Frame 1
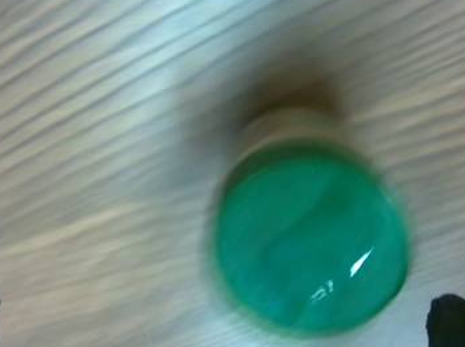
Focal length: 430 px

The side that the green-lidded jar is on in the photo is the right.
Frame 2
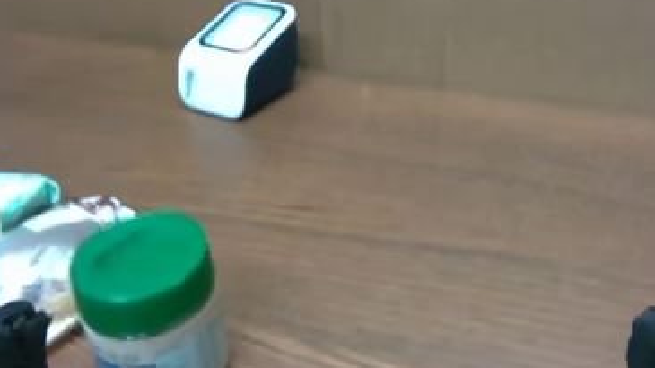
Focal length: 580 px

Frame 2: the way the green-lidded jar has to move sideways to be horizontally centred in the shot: right.
